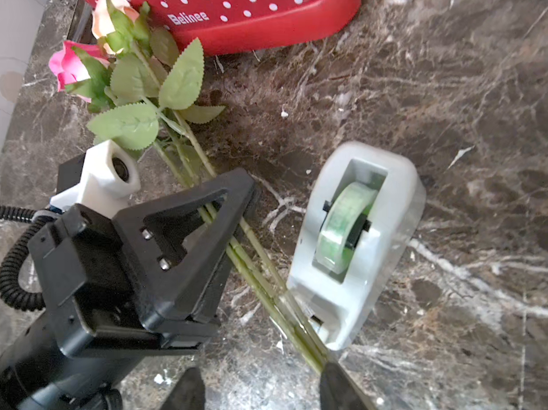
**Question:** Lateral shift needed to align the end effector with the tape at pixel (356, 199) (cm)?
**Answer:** Looks like 5.1 cm right.

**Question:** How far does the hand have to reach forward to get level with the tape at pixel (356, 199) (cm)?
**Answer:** I'd say 8.7 cm.

